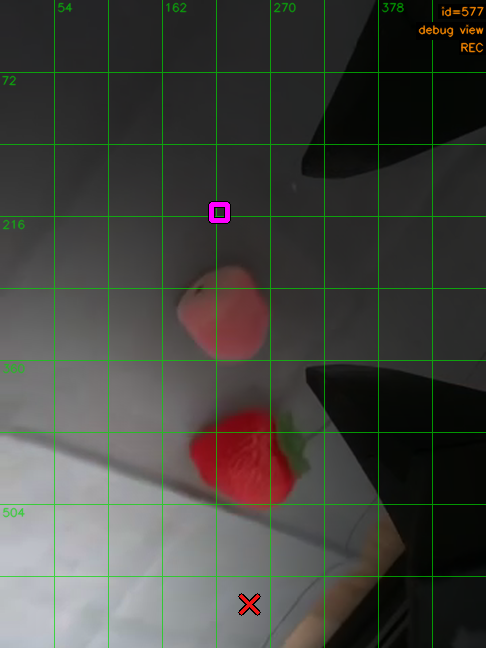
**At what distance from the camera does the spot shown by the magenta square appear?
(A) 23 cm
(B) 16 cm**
(B) 16 cm

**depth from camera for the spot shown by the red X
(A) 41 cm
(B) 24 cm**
(B) 24 cm

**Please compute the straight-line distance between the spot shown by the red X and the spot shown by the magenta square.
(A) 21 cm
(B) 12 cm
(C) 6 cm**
(A) 21 cm

